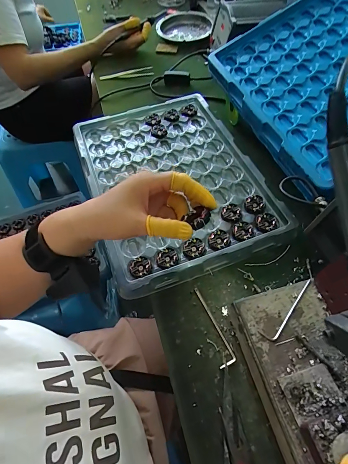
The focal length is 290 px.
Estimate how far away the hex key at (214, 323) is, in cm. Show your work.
Edge pixels: (196, 288), (223, 369)
Physical size ≈ 10.7 cm
Size in the image = √((223 - 196)² + (369 - 288)²) = 85 px
Depth = focal length · physical size / size in the image = 290 · 10.7 / 85 = 36.5 cm
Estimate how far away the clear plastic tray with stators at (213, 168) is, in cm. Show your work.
Edge pixels: (112, 275), (298, 223)
Physical size ≈ 33.1 cm
Size in the image = √((298 - 112)² + (275 - 223)²) = 193 px
Depth = focal length · physical size / size in the image = 290 · 33.1 / 193 = 49.7 cm
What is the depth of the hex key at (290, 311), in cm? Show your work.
Edge pixels: (311, 280), (259, 334)
Physical size ≈ 8.3 cm
Size in the image = √((311 - 259)² + (334 - 280)²) = 75 px
Depth = focal length · physical size / size in the image = 290 · 8.3 / 75 = 32.1 cm
